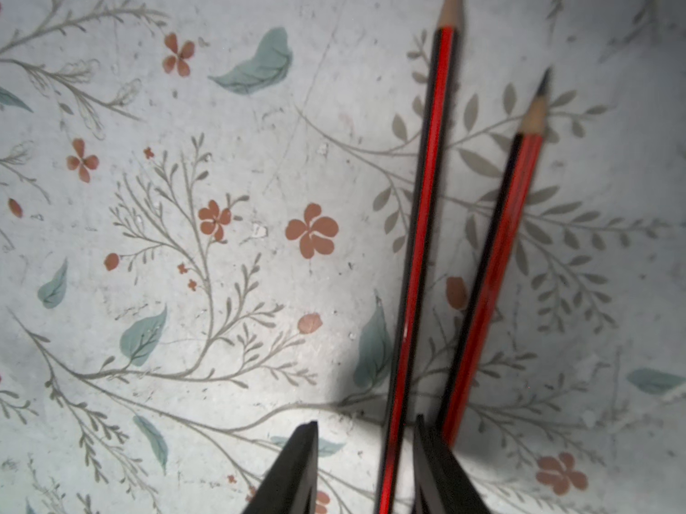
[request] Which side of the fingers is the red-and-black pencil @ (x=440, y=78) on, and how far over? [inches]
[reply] From here, 0.7 in right.
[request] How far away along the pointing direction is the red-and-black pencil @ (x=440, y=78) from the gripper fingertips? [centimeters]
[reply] 3.0 cm from the fingertips.
